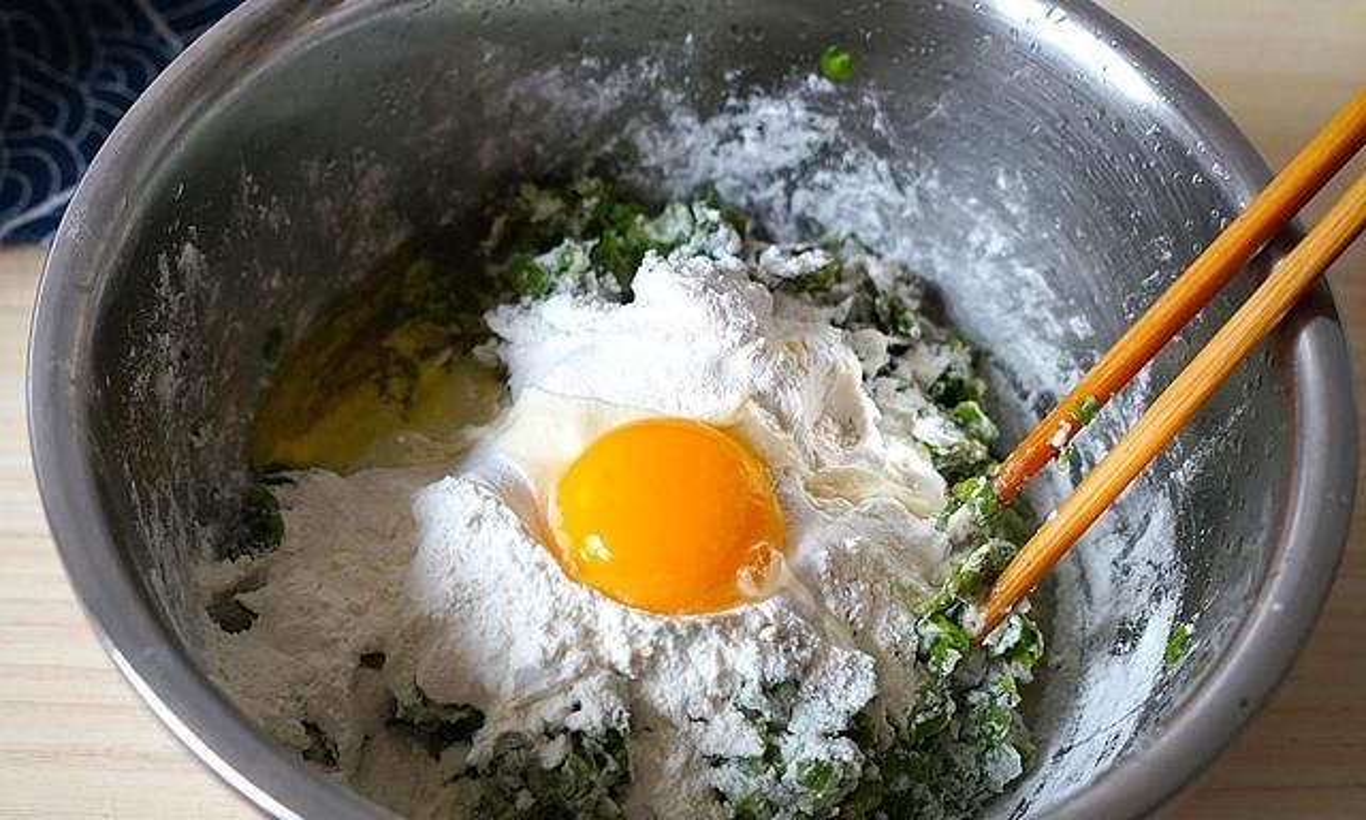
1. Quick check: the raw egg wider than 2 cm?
Yes.
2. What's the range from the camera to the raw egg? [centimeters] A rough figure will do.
38
